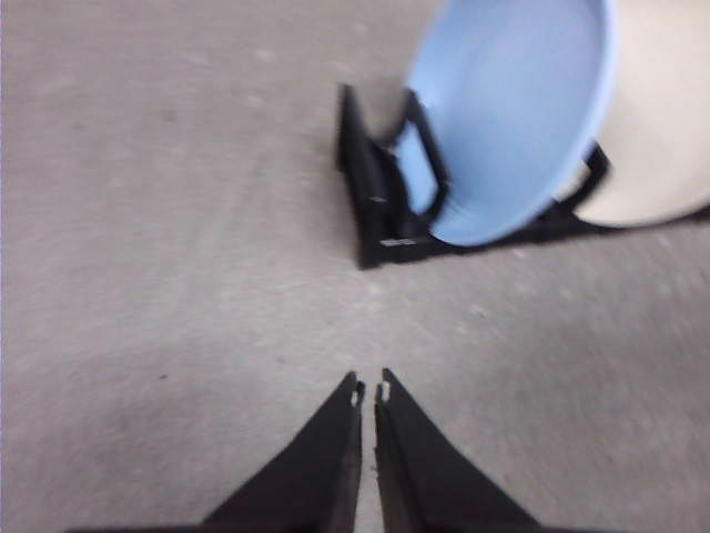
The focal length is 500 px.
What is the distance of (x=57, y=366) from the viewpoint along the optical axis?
322 mm

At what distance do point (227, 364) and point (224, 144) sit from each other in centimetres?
21.1

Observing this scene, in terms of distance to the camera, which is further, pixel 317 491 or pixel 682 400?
pixel 682 400

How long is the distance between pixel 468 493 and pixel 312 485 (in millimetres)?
24

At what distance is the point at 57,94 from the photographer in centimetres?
46.6

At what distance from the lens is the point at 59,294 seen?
35.1 centimetres

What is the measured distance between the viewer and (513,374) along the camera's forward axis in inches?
13.68

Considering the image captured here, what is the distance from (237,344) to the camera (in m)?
0.342

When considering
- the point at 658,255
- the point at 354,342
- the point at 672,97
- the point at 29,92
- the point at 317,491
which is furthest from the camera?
the point at 29,92

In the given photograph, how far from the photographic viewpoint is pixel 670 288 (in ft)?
1.311

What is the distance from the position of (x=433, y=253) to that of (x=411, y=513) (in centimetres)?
32.5

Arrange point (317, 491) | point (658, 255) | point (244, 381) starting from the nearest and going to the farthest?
point (317, 491)
point (244, 381)
point (658, 255)

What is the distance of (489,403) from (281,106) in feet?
1.090

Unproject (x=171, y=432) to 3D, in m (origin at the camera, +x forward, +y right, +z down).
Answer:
(0.305, -0.119, 0.100)

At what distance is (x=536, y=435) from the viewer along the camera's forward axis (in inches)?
12.77

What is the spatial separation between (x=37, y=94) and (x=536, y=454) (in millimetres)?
514

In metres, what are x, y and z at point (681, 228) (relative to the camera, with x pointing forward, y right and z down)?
(0.439, 0.270, -0.033)

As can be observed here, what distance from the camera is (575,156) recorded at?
277mm

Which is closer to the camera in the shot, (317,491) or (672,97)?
(317,491)

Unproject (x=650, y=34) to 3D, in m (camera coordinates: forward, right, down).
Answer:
(0.386, 0.214, -0.176)

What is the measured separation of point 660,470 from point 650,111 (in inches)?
10.17

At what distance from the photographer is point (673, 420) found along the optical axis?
335 mm

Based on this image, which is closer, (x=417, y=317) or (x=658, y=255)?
(x=417, y=317)
